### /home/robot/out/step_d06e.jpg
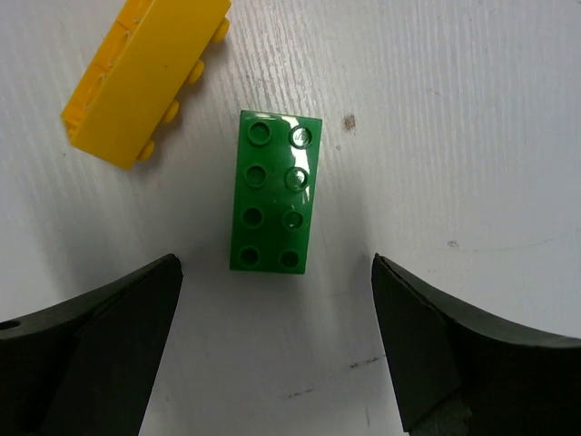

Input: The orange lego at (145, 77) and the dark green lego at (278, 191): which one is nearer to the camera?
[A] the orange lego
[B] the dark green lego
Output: [A] the orange lego
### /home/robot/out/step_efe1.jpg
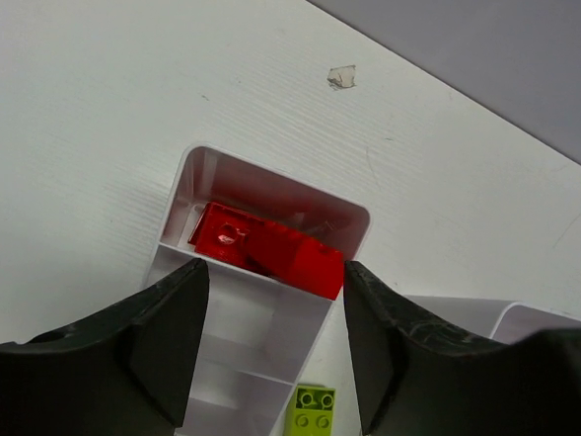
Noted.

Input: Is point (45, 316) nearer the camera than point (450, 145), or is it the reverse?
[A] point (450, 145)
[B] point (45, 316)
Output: [B] point (45, 316)
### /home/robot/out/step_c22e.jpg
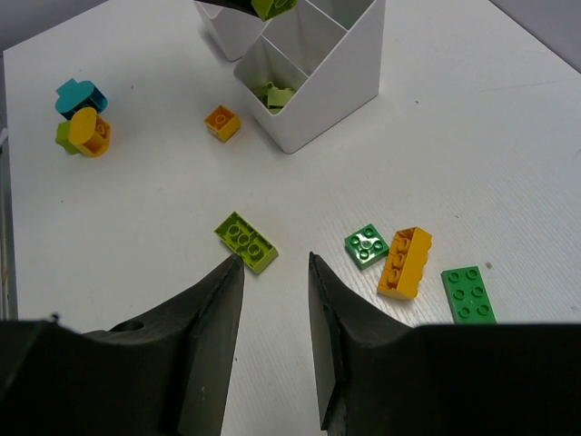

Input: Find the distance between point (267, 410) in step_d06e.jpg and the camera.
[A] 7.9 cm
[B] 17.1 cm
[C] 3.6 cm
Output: [B] 17.1 cm
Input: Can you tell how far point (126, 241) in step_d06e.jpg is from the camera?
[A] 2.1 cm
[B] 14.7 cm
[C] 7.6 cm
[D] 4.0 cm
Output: [B] 14.7 cm
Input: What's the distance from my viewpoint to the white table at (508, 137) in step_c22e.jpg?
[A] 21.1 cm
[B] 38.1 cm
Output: [B] 38.1 cm
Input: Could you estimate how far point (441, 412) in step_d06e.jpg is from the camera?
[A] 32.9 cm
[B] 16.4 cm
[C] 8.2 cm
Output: [C] 8.2 cm
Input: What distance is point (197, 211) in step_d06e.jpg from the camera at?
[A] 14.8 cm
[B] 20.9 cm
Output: [A] 14.8 cm
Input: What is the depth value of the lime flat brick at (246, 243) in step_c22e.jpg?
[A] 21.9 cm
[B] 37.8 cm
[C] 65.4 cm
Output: [B] 37.8 cm
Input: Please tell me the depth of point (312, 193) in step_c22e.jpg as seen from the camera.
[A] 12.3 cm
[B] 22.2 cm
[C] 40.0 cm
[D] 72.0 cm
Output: [C] 40.0 cm
